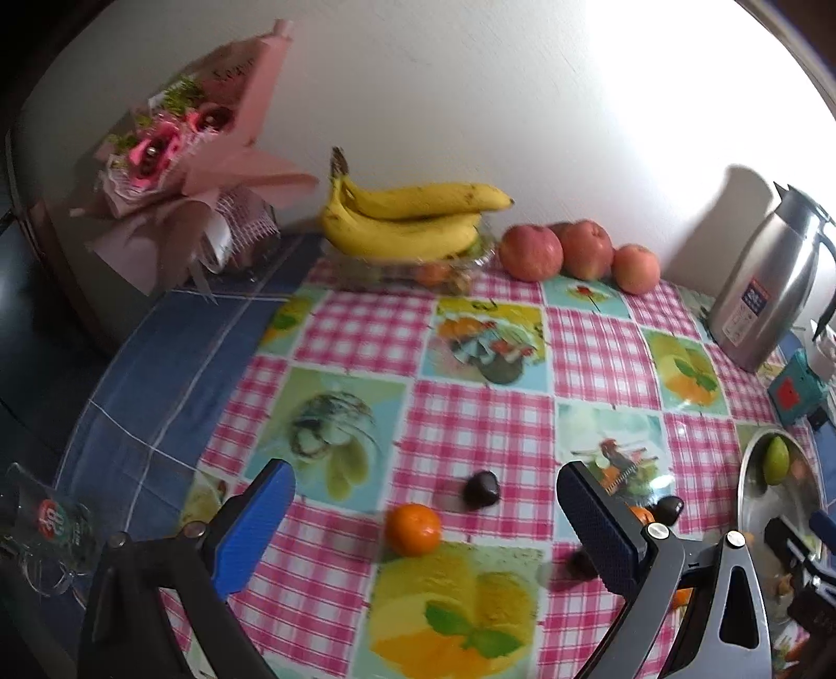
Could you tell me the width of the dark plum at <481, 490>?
2.8 cm.
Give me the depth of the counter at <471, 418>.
25.7 cm.
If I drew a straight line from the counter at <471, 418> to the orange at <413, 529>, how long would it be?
10.7 cm.
